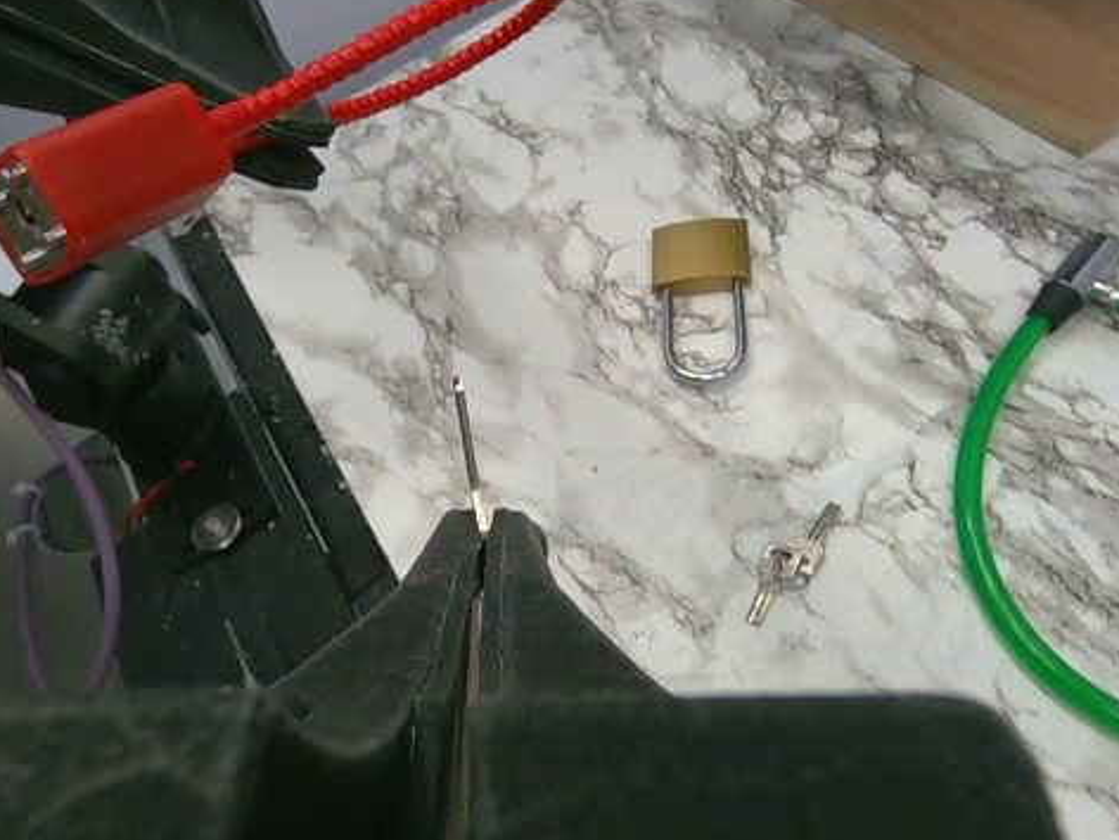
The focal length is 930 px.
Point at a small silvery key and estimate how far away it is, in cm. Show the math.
Pixel: (788, 568)
Opposite edges: (756, 593), (841, 517)
Size in pixels = √((841 − 756)² + (593 − 517)²) = 114 px
Real size ≈ 5.6 cm
Distance from the camera = focal length × real size ÷ size in pixels = 930 × 5.6 ÷ 114 = 45.7 cm
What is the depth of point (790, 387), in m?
0.495
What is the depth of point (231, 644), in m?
0.490
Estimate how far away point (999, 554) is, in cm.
41.7
